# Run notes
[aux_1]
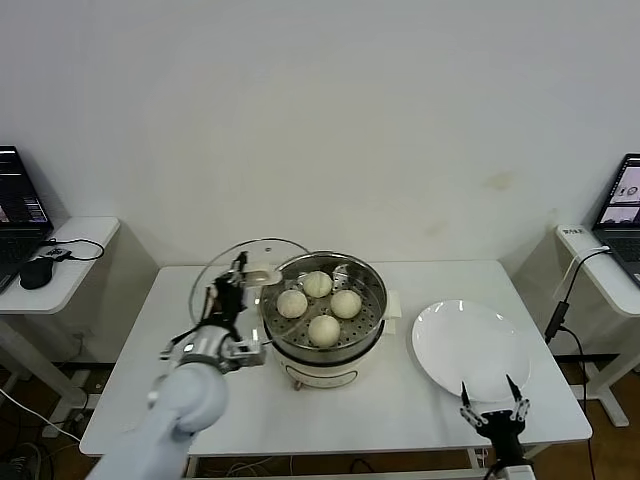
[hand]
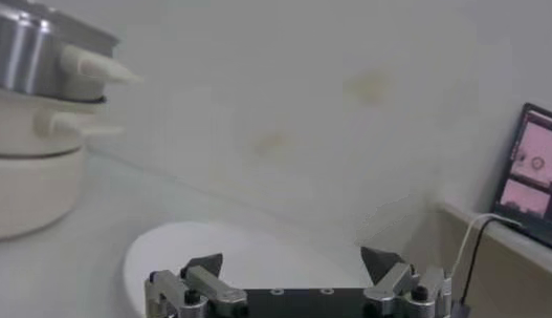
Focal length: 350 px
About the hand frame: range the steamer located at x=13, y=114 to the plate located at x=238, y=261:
29.5 cm
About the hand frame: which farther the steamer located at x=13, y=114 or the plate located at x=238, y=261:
the plate
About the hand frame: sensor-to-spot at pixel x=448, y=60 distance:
72.3 cm
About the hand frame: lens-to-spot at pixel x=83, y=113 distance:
34.9 cm
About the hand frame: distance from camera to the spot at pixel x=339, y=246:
69.0 cm
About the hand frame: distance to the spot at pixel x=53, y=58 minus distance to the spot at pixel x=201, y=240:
-15.0 cm
